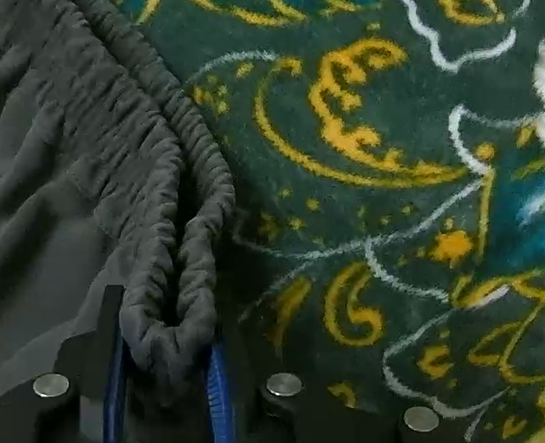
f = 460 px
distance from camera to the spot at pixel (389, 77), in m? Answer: around 0.142 metres
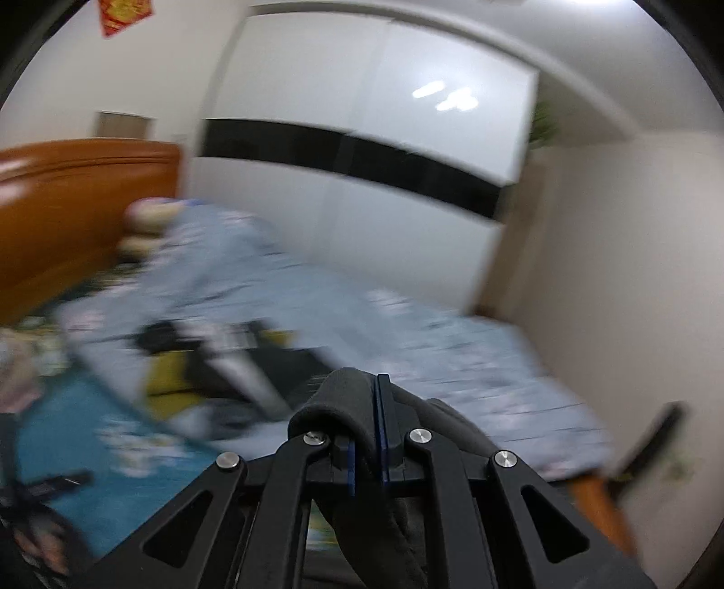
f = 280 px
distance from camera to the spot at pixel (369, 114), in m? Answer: around 1.393 metres
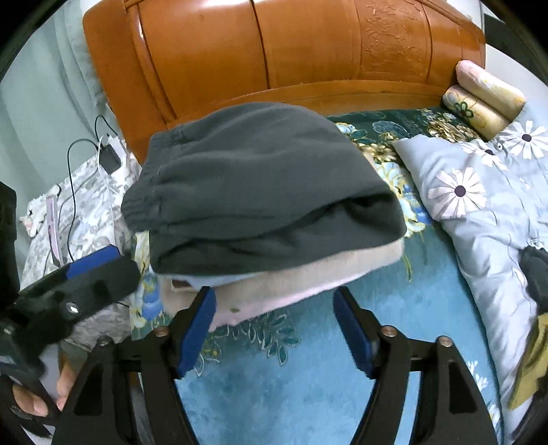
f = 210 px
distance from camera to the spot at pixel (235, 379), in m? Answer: around 0.233 metres
